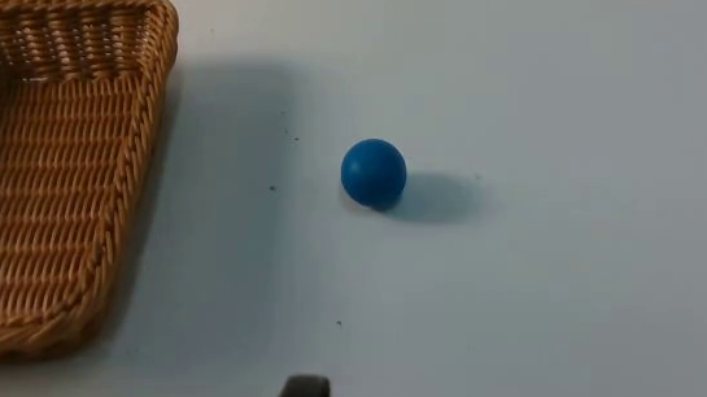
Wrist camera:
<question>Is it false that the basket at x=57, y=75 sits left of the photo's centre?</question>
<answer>no</answer>
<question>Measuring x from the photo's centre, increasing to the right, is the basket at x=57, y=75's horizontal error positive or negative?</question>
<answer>negative</answer>
